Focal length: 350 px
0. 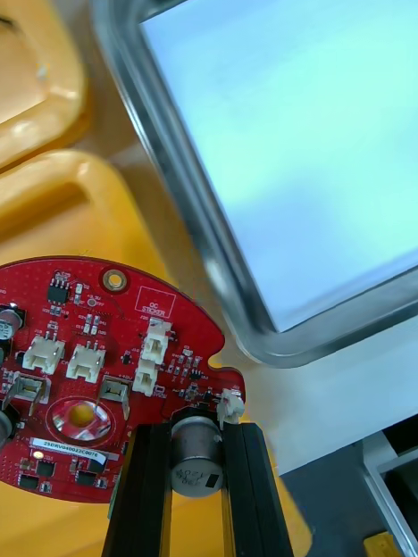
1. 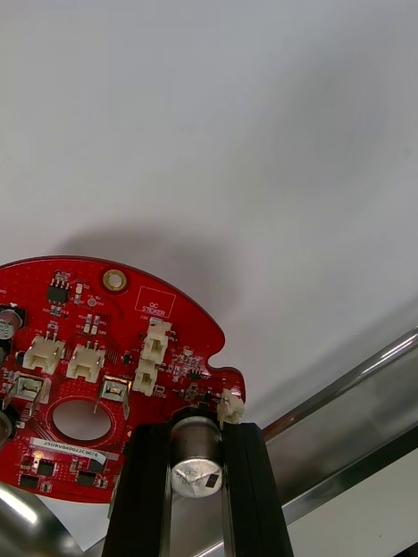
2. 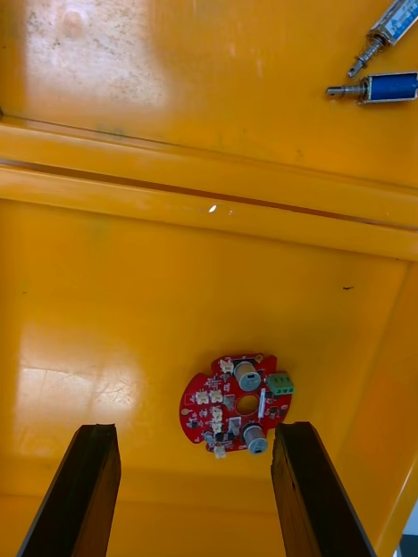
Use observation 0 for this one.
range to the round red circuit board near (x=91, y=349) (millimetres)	108
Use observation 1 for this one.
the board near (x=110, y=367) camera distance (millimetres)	110
